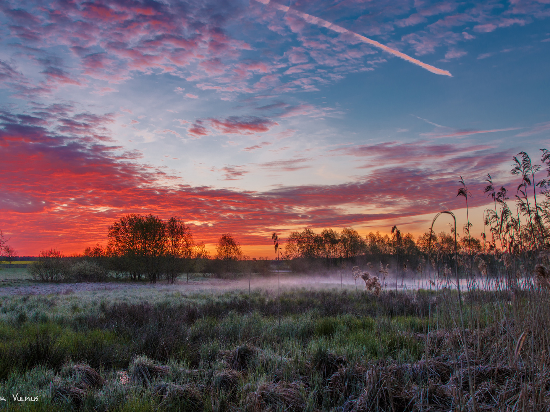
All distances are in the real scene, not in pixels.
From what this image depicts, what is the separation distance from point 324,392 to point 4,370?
4.61 meters

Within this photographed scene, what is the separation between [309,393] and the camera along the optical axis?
145 inches

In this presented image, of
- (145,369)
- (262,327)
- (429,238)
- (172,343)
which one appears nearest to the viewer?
(429,238)

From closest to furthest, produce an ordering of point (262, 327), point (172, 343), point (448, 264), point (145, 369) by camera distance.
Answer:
point (145, 369) < point (172, 343) < point (262, 327) < point (448, 264)

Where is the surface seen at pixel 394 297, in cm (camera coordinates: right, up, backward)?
(497, -383, -1259)

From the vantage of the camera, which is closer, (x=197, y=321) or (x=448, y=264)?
(x=197, y=321)

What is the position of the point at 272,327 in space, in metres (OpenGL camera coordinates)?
(-0.05, -2.90, -7.16)

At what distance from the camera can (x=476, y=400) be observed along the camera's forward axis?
125 inches

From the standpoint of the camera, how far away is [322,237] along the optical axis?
64.1 meters

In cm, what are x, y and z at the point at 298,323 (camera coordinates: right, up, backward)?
(57, -289, -735)

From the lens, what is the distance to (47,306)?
39.4 feet

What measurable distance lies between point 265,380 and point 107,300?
1297 centimetres

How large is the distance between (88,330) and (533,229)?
9.56 metres

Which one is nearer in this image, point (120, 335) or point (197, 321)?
point (120, 335)

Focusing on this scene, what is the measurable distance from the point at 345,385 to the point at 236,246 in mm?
49450

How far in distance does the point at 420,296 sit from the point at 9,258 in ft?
192

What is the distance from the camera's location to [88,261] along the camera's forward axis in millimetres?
36446

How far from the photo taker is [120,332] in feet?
22.3

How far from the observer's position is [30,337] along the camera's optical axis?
576 cm

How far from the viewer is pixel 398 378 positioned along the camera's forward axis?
12.8ft

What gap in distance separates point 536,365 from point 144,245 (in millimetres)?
36558

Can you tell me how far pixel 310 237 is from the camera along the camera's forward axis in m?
63.4

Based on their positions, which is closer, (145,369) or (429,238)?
(429,238)
